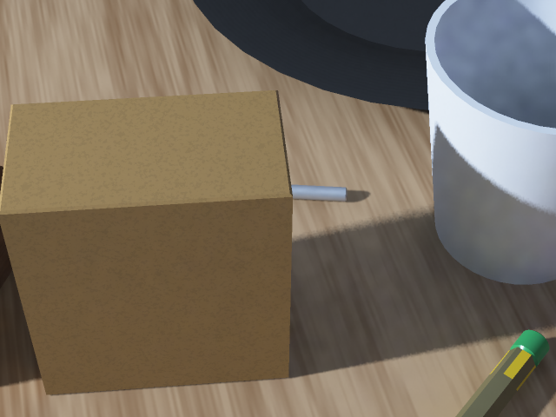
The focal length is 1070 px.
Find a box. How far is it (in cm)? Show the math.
Pixel: (151, 239)
Opposite edges: (7, 250), (291, 235)
Size in the image = √((291 - 7)² + (250 - 235)²) = 284 px
Actual size ≈ 8.3 cm
Distance = focal length × actual size / size in the image = 1070 × 8.3 / 284 = 31.3 cm
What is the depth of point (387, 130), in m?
0.458
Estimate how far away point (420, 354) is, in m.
0.378
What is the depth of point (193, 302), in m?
0.336
